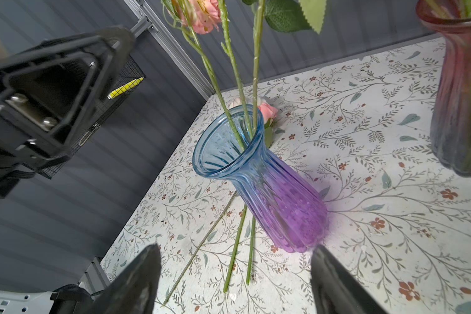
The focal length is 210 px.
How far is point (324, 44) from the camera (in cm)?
60.2
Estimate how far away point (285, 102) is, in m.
0.603
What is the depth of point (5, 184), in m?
0.208
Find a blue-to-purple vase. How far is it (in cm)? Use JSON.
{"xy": [270, 187], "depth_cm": 26.2}
